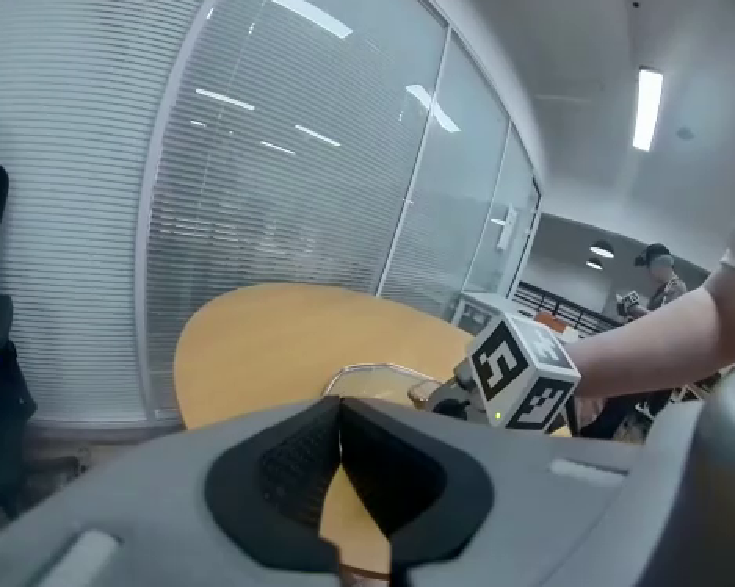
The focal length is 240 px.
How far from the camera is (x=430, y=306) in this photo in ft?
6.010

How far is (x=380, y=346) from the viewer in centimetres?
62.2

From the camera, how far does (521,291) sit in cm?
410.4

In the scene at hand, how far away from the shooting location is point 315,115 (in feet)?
2.446

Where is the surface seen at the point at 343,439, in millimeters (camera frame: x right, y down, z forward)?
(-10, 69, 102)

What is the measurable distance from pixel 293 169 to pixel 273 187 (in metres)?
0.104

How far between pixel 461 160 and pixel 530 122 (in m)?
1.692

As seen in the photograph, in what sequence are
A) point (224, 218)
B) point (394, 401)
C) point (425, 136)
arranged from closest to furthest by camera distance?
point (394, 401) → point (224, 218) → point (425, 136)

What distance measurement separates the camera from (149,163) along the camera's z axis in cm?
46.1

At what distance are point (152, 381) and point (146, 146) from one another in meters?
0.872

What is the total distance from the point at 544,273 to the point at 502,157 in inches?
114.80

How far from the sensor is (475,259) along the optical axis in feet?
6.908

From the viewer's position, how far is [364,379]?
45.8 cm

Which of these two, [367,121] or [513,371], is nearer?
[513,371]

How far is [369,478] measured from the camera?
0.284 feet

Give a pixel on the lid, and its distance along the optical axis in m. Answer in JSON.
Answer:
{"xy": [378, 381], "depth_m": 0.465}

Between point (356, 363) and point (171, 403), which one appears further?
point (171, 403)

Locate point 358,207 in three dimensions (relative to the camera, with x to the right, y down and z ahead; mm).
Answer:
(-38, -396, 1043)
